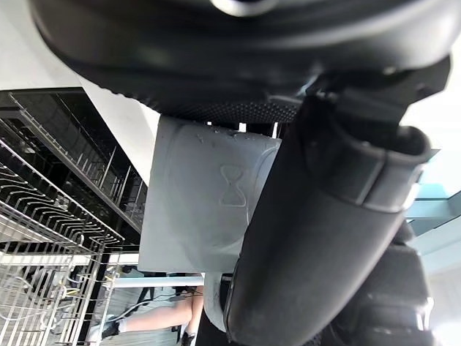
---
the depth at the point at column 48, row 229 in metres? 0.506 meters
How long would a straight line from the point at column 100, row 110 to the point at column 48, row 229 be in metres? 0.464 meters
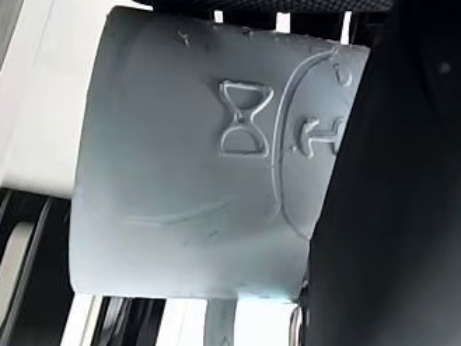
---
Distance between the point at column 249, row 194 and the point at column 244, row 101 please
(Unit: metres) 0.018 meters
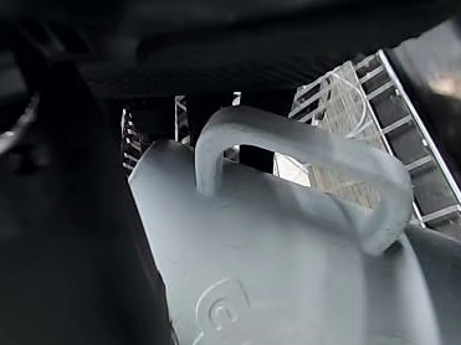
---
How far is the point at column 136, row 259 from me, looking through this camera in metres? 0.060 meters
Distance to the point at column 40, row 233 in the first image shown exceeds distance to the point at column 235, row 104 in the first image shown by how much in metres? 0.451 meters
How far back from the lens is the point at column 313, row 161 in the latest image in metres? 0.095 meters
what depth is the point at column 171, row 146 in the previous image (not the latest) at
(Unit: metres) 0.081 meters
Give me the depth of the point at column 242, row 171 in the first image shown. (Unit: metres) 0.082 meters
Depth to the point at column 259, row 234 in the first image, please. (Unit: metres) 0.053 meters
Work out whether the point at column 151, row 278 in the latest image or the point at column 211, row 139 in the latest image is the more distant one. The point at column 211, row 139 in the latest image
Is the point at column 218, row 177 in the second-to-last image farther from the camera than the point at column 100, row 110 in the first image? No
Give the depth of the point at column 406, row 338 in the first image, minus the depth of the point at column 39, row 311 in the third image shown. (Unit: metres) 0.023 meters
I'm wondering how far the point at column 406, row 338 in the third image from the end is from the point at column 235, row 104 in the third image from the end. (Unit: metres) 0.103 meters
